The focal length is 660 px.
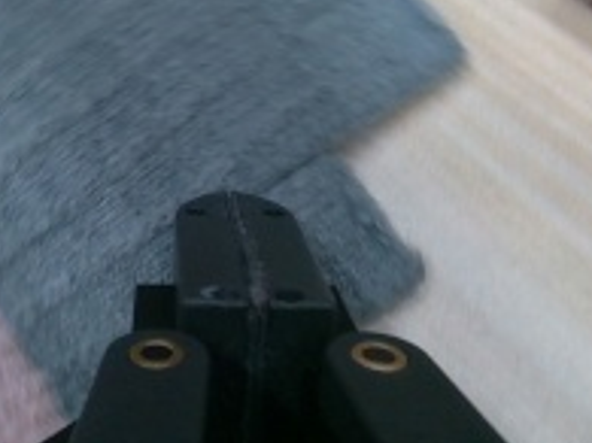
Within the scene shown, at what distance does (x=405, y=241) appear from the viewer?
4.97 inches

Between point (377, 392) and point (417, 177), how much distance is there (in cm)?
7.4

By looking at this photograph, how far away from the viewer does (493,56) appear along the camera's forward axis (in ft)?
0.47

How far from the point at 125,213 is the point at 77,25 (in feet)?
0.14

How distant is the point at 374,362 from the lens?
69 mm

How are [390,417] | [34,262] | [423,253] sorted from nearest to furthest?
[390,417] < [34,262] < [423,253]

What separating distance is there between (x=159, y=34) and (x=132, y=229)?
0.04 meters

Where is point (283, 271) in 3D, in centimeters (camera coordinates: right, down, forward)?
(-0.2, 0.6, 8.0)

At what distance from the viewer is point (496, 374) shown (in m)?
0.12

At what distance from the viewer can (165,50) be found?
11.6cm

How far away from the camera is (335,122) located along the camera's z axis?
118 millimetres

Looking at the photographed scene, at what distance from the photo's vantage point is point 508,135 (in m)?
0.14

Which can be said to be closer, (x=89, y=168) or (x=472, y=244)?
(x=89, y=168)

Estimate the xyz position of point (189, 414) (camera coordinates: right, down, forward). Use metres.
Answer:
(-0.009, 0.017, 0.058)

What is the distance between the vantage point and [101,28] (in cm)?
11.7

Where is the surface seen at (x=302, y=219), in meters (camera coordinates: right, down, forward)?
(0.001, 0.000, 0.104)

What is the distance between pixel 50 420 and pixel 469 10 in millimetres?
117

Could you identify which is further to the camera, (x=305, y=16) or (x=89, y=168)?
(x=305, y=16)

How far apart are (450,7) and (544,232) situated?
0.05 metres

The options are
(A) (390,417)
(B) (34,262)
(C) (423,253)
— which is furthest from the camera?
(C) (423,253)

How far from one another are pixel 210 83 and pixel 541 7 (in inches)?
3.06

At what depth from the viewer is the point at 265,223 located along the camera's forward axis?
0.09 metres
